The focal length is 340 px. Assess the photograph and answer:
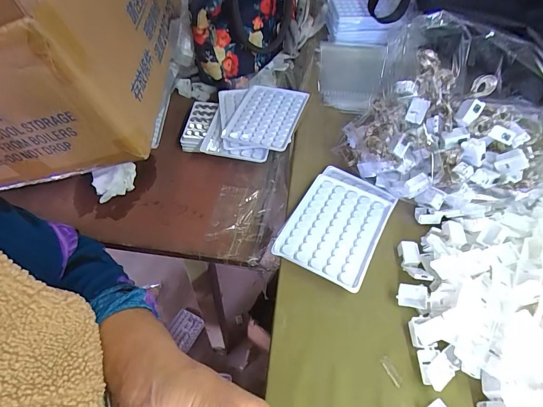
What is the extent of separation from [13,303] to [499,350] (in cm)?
36.2

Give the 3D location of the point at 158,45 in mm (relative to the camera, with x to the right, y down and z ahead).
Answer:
(-157, -220, 481)

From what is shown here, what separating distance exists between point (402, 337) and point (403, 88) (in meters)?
0.27

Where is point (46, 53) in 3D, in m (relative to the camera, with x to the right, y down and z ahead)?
(-0.192, -0.128, 0.294)

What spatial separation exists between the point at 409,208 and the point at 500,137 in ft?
0.38

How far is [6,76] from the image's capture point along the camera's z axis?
0.31 m

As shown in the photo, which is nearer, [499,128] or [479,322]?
[479,322]

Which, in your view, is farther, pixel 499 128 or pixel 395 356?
pixel 499 128

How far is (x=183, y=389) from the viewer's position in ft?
0.73

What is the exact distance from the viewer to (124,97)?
374 millimetres

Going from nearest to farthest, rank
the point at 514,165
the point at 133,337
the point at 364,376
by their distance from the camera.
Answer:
the point at 133,337, the point at 364,376, the point at 514,165

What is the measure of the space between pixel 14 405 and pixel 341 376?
0.23 meters

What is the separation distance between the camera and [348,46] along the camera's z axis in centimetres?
60.9

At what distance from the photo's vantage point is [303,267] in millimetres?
344

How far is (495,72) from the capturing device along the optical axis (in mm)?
360

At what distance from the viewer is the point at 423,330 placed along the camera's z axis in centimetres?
30.9

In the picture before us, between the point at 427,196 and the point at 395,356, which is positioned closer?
the point at 395,356

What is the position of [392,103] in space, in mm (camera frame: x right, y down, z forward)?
(127, -104, 360)

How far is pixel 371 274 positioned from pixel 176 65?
42.6 cm

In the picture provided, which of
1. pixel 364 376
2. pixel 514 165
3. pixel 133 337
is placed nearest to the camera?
pixel 133 337

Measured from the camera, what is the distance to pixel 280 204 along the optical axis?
1.470 ft

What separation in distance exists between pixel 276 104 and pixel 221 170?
0.13m

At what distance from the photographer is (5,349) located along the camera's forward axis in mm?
219
